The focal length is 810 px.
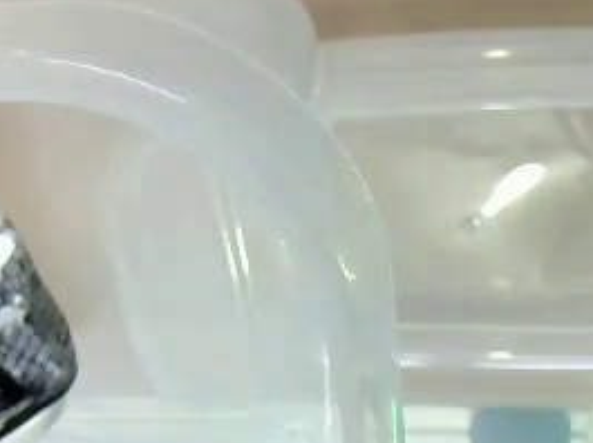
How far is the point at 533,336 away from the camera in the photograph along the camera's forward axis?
0.364 meters

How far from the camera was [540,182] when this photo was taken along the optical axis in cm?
32.1

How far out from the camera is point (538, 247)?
1.105ft

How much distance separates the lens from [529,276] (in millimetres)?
346

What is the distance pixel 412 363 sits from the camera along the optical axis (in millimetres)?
385

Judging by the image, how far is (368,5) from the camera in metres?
0.294

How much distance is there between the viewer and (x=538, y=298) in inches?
13.86

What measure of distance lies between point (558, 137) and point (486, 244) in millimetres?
59

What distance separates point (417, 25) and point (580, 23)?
6.0 cm

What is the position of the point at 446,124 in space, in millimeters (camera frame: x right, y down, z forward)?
(58, -39, 314)

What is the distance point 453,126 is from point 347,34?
0.180 feet

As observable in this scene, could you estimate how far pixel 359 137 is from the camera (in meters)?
0.325

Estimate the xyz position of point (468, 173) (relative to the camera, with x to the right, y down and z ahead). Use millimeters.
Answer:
(69, -20, 325)

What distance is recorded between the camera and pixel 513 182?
0.323 m

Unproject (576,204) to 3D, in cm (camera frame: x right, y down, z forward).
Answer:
(11.5, -0.9, 32.2)
